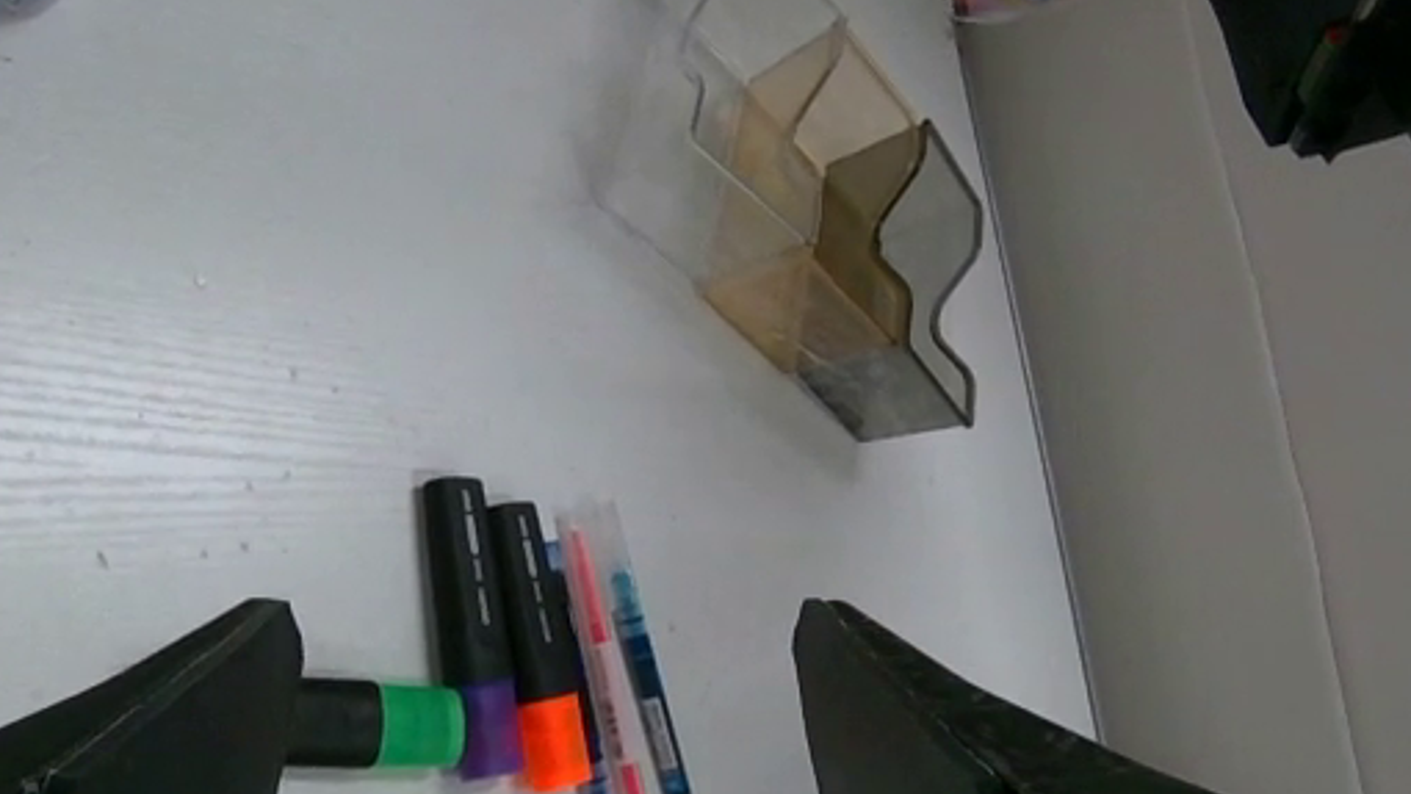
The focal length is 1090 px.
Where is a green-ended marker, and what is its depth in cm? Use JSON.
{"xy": [352, 723], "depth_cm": 32.4}
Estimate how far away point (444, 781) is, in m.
0.362
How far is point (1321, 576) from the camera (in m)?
0.724
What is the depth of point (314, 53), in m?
0.385
